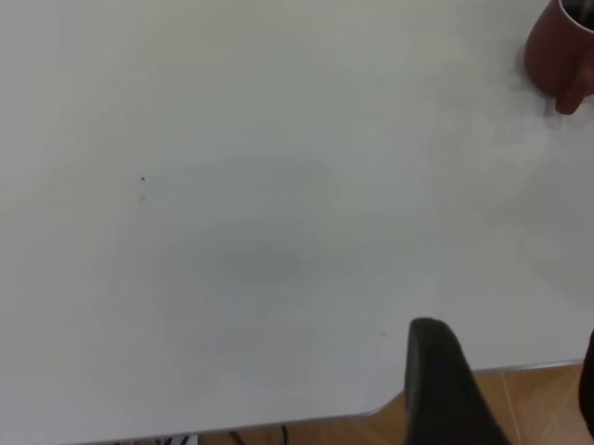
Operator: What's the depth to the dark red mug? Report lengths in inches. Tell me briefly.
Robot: Along the camera's viewing axis, the dark red mug is 21.2 in out.
